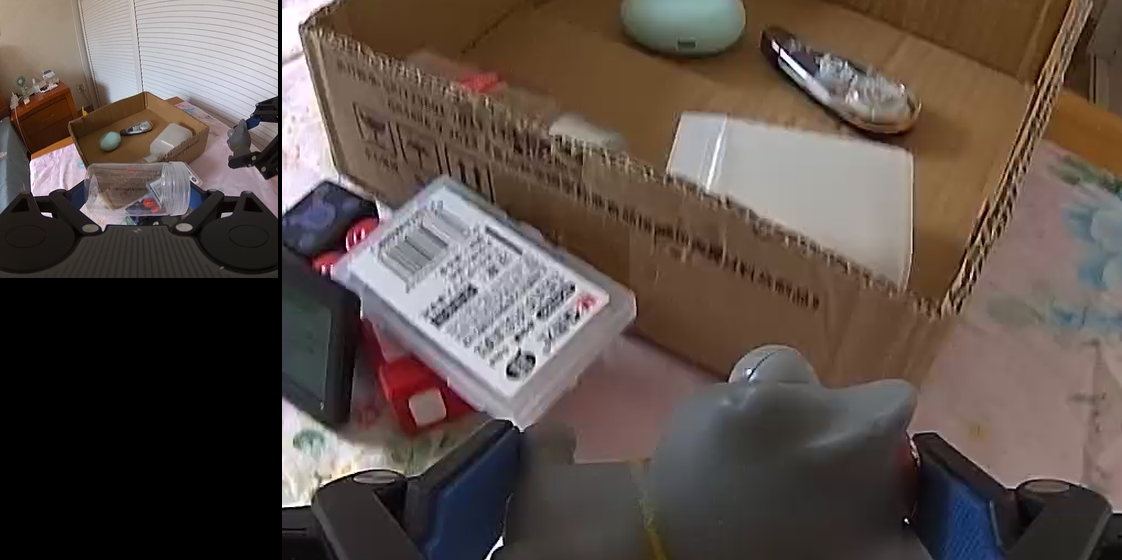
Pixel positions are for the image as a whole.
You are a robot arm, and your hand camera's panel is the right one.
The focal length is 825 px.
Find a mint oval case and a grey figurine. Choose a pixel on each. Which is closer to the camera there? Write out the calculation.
Mint oval case: pixel (683, 15), depth ≈ 36.9 cm
Grey figurine: pixel (733, 510), depth ≈ 11.2 cm
Comparison: 11.2 < 36.9
Answer: grey figurine
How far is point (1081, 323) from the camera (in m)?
0.313
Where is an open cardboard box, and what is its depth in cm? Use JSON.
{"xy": [479, 141], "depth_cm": 25.7}
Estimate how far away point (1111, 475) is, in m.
0.263
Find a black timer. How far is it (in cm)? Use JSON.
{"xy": [287, 323], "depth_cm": 24.2}
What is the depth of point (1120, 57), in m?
1.419
